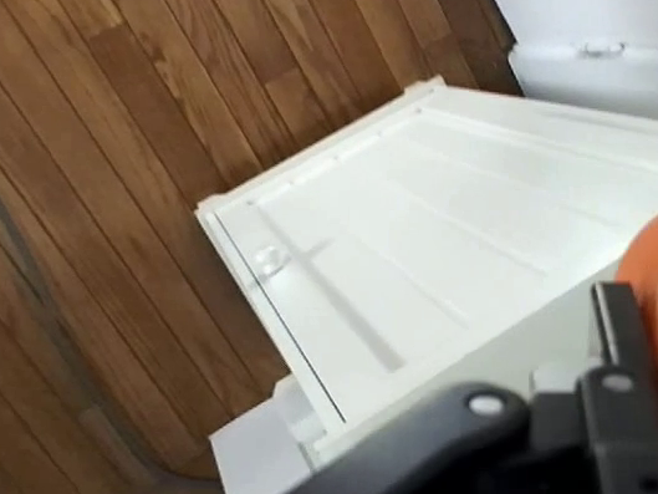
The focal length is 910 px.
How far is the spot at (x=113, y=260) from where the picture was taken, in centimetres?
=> 138.0
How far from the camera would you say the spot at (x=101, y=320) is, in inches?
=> 54.8
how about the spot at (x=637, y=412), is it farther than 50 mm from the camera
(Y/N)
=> Y
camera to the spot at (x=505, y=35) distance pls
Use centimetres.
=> 141.8
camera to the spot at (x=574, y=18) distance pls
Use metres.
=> 1.170
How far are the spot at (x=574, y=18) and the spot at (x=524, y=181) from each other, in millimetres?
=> 451
